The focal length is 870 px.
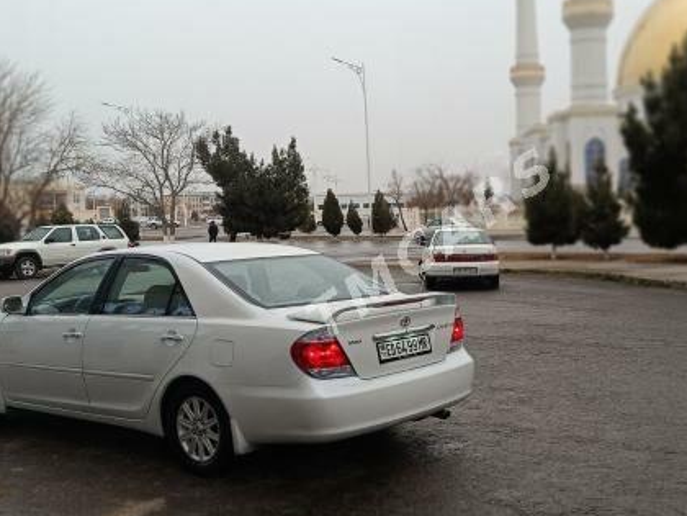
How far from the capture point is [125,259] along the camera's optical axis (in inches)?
261

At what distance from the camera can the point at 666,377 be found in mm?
8367

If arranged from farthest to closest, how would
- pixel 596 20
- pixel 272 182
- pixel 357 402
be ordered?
pixel 596 20
pixel 272 182
pixel 357 402

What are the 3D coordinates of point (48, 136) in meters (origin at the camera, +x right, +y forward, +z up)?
(-1.08, 3.44, 0.44)

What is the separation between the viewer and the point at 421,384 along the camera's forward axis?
5671 mm

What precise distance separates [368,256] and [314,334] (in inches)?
1262

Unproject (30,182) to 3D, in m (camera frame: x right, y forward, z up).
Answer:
(-1.05, 3.17, 0.25)

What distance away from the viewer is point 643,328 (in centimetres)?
1217

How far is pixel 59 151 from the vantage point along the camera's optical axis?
12.8 feet

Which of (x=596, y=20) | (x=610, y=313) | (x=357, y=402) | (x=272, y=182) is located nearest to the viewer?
(x=357, y=402)

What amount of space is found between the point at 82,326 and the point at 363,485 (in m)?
2.47

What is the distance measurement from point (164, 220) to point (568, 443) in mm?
24081

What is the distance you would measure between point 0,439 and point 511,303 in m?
10.8

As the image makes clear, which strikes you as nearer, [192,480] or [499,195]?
[192,480]

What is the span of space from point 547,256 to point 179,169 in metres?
15.0

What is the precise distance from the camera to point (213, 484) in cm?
568

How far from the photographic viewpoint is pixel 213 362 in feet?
18.5

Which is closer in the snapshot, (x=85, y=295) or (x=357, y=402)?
(x=357, y=402)

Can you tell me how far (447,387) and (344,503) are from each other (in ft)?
3.81

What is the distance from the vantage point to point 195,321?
5.87 m

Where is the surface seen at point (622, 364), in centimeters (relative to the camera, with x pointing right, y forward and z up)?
(303, 918, -116)

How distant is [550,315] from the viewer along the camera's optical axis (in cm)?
1422

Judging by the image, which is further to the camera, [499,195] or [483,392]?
[499,195]
